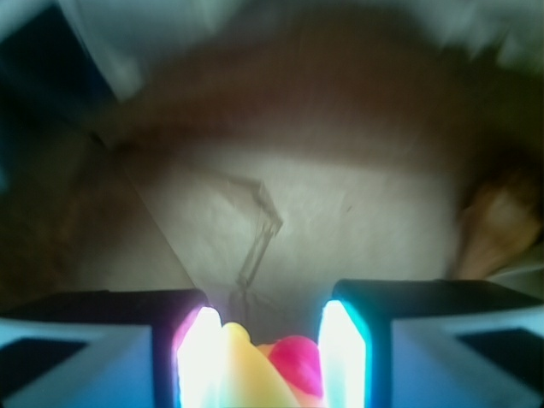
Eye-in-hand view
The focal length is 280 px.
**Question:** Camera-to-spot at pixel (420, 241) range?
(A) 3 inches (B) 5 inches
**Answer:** B

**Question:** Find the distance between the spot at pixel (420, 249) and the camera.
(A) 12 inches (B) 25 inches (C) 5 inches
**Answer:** C

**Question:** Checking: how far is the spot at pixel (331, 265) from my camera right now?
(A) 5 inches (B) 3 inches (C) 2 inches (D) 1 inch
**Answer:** A

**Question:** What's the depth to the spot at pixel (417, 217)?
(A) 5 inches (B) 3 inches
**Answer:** A

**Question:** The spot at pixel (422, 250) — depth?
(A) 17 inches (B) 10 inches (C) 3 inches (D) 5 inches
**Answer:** D

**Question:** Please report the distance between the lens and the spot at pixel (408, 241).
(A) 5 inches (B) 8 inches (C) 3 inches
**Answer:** A

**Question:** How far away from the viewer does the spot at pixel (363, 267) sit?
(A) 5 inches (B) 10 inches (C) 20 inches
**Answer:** A

